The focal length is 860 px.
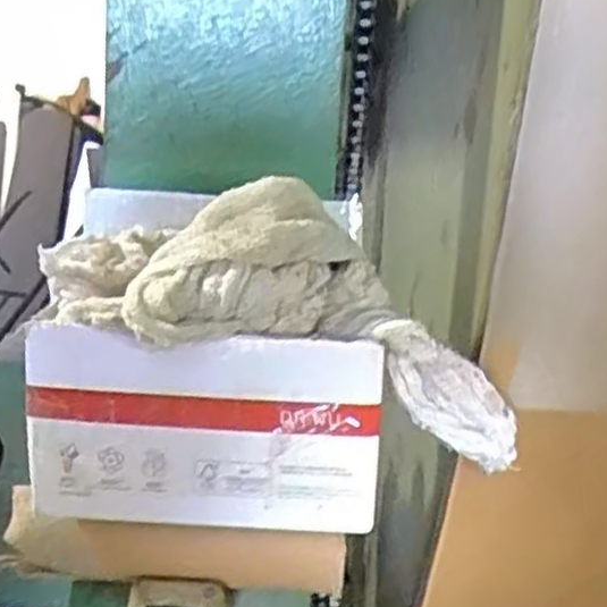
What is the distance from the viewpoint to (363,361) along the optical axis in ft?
1.162

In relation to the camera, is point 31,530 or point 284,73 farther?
point 284,73

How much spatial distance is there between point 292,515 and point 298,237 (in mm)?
118

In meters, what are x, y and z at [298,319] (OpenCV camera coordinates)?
(-0.002, 0.007, 0.359)

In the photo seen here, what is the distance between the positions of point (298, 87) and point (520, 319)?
0.156 m

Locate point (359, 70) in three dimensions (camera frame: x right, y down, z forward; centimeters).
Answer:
(6.5, -27.1, 101.2)

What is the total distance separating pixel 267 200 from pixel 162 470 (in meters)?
0.122

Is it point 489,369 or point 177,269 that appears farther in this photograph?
point 489,369

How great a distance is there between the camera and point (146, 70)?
43.0cm

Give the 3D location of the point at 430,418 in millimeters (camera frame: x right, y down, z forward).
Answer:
(57, 51, 386)

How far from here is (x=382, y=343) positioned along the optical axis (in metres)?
0.359

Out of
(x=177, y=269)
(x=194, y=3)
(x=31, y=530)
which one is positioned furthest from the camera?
(x=194, y=3)

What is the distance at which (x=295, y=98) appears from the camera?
0.430m

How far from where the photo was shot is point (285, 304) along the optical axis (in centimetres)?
35.6

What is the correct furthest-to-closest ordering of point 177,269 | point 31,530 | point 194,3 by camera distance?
1. point 194,3
2. point 31,530
3. point 177,269

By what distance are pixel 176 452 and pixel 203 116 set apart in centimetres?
17.5

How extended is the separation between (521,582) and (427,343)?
0.858ft

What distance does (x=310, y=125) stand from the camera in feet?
1.417

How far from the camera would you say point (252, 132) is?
1.443ft

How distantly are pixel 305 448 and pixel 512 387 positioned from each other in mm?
115

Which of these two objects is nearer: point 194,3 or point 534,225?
point 534,225

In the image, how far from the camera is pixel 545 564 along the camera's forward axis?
21.27 inches

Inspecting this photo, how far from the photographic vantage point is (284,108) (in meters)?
0.433
